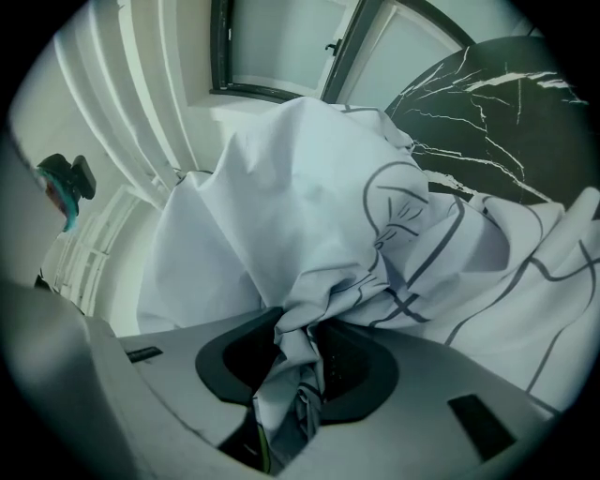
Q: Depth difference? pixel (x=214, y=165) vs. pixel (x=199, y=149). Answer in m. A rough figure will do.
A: 0.15 meters
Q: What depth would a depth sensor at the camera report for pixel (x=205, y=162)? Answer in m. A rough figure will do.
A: 1.09 meters
